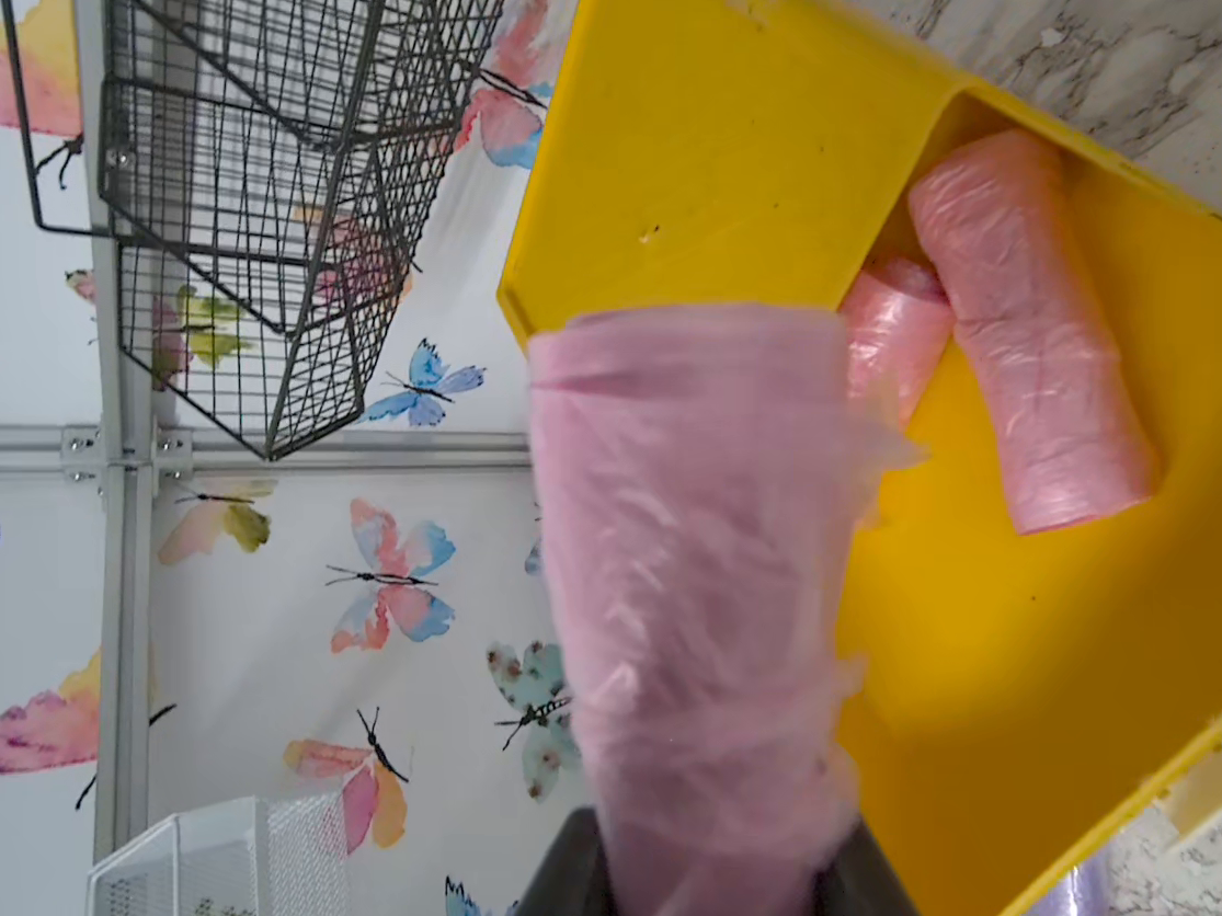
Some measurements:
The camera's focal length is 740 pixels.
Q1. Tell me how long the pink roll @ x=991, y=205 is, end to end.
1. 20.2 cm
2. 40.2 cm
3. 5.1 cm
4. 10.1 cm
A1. 4

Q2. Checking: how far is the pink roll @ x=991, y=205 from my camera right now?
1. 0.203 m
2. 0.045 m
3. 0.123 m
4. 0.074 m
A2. 1

